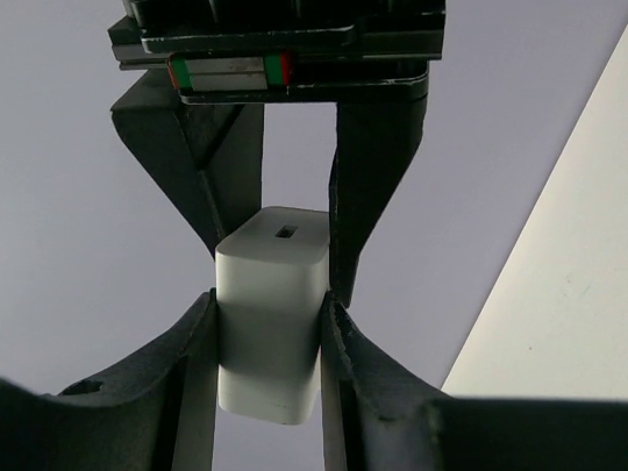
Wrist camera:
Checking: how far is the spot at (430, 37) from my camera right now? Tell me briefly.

Estimated at 9.7 centimetres.

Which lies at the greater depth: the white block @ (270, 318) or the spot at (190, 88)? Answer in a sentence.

The white block @ (270, 318) is farther.

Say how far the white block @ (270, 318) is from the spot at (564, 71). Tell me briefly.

Best guess: 56.2 centimetres.

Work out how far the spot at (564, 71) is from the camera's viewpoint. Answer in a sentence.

I'd say 54.9 centimetres.

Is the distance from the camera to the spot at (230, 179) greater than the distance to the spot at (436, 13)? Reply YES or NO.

YES

